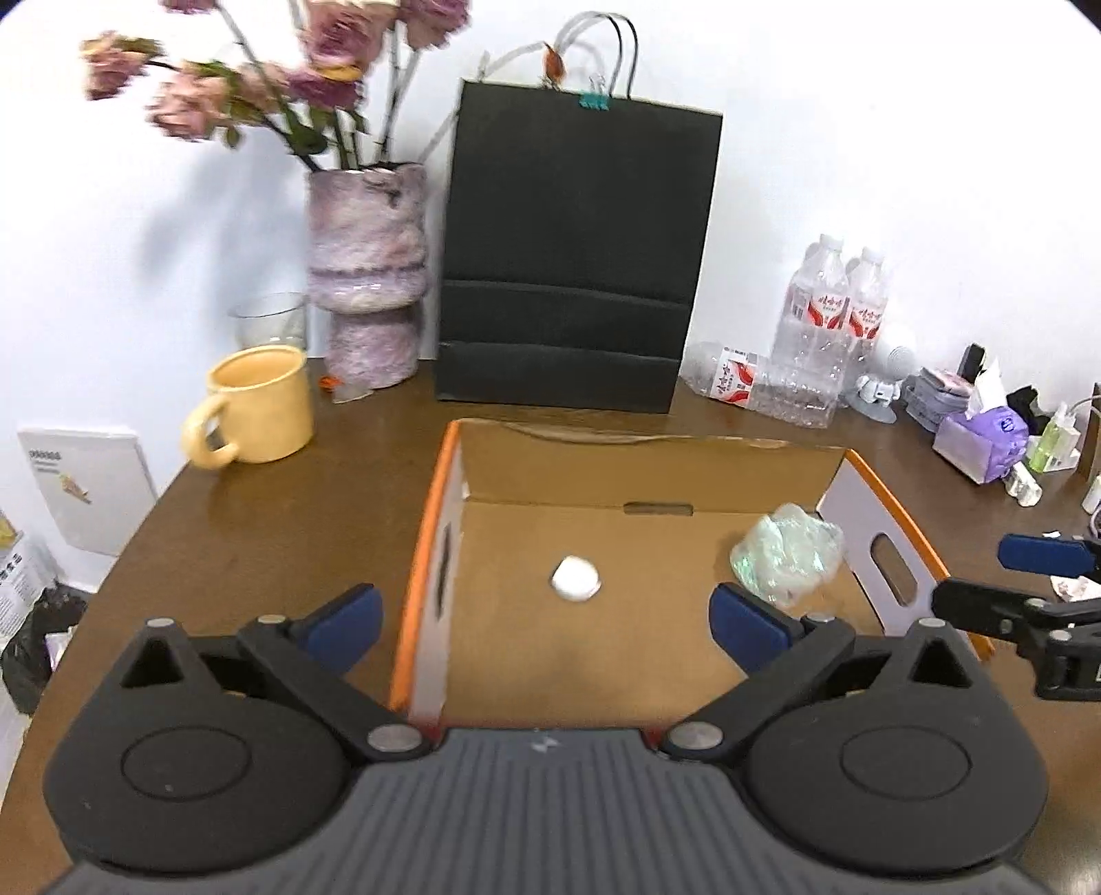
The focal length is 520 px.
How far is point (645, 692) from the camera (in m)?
0.273
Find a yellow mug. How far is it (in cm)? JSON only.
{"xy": [259, 407], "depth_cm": 38.8}
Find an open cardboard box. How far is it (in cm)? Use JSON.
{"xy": [441, 524], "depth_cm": 28.9}
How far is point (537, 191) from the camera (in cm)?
43.5
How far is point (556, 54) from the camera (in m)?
0.393
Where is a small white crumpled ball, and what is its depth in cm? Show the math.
Pixel: (575, 579)
Edge pixels: (558, 565), (594, 595)
Size in pixels = √((594 − 558)² + (595 − 565)²) = 47 px
True size ≈ 3.1 cm
Distance = focal length × true size / size in pixels = 520 × 3.1 / 47 = 34.3 cm
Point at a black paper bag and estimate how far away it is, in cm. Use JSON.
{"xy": [572, 276], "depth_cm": 48.0}
